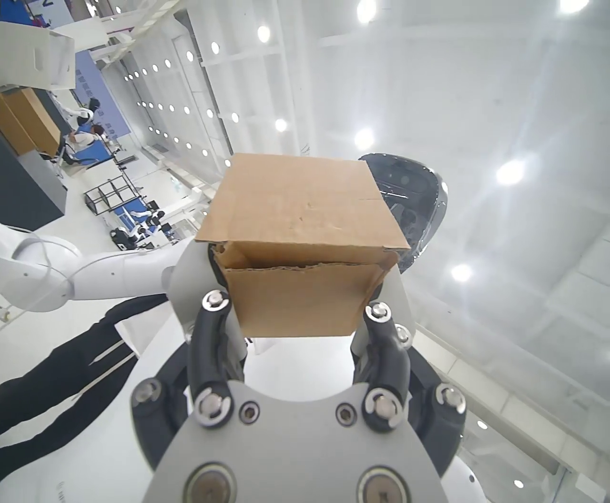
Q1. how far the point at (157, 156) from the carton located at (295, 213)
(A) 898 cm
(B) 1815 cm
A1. A

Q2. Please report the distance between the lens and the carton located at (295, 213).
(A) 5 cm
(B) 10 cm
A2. B

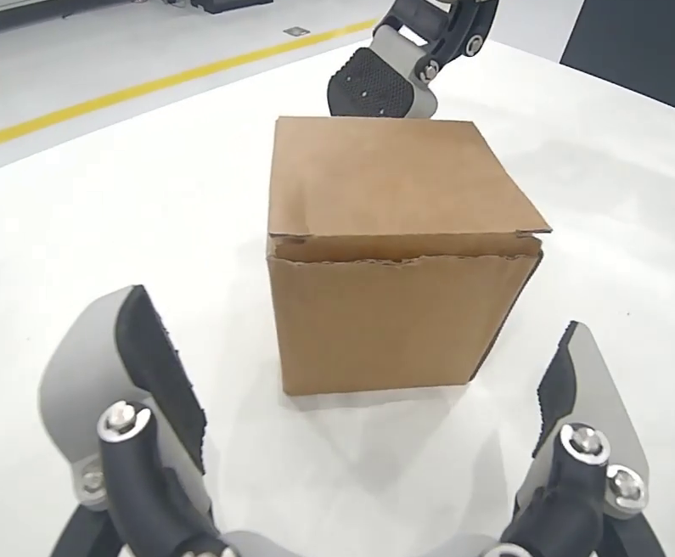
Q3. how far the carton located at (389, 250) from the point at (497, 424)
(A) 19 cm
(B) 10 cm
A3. B

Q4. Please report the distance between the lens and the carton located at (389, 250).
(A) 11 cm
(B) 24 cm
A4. A

